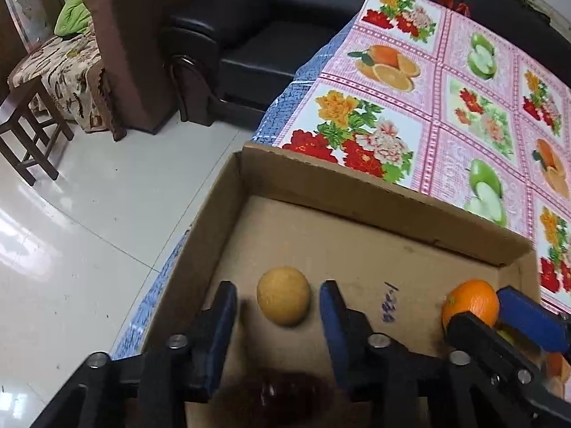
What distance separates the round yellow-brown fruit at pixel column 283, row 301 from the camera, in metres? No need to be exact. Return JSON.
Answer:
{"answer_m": 0.12}
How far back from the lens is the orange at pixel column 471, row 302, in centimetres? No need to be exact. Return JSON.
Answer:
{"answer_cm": 11}
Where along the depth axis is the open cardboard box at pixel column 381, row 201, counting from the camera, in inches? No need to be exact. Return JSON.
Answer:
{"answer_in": 5}
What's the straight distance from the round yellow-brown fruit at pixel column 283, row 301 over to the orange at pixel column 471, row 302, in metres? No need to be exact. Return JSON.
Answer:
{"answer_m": 0.10}
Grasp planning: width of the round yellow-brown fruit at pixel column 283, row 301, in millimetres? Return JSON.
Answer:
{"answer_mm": 25}
